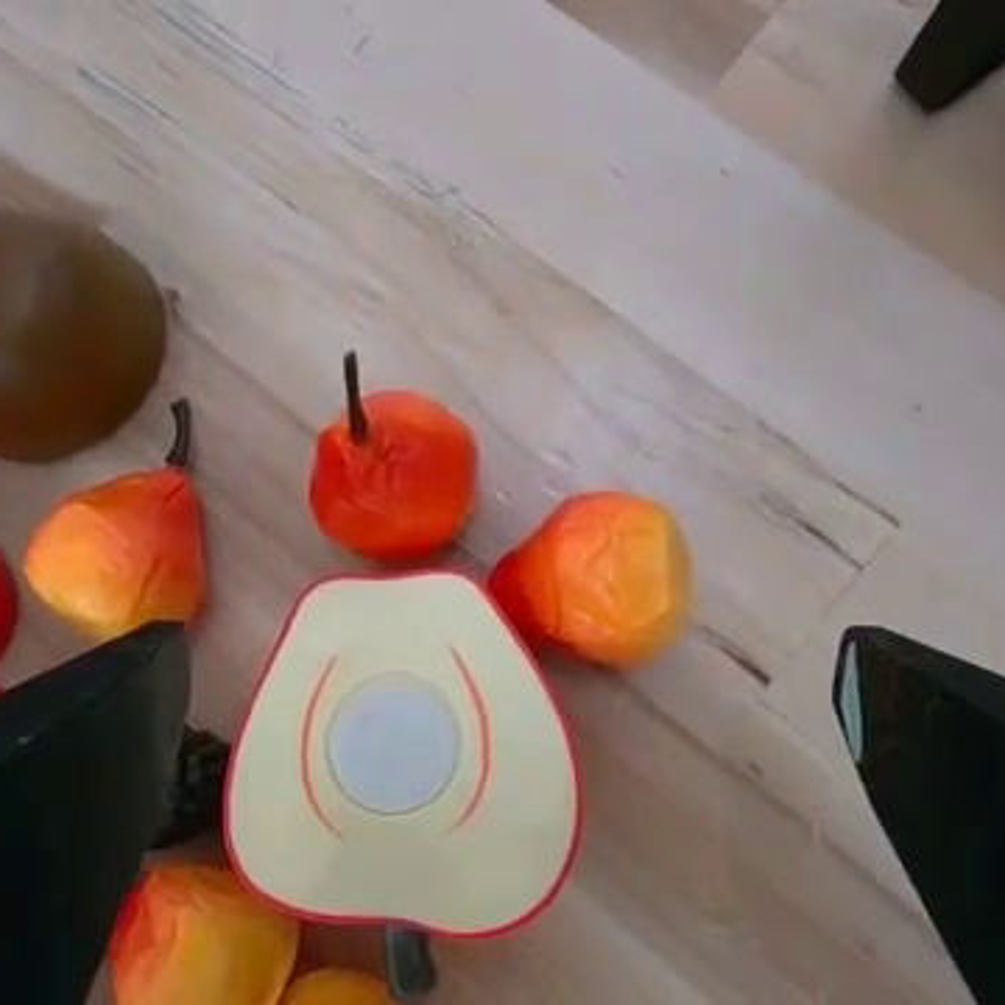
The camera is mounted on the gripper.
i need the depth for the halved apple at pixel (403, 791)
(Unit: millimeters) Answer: 139 mm.
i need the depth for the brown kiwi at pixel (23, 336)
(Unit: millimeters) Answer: 162 mm.
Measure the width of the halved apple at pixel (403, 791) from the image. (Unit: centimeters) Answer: 5.3 cm.
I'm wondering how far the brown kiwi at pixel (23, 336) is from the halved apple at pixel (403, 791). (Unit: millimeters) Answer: 104 mm.
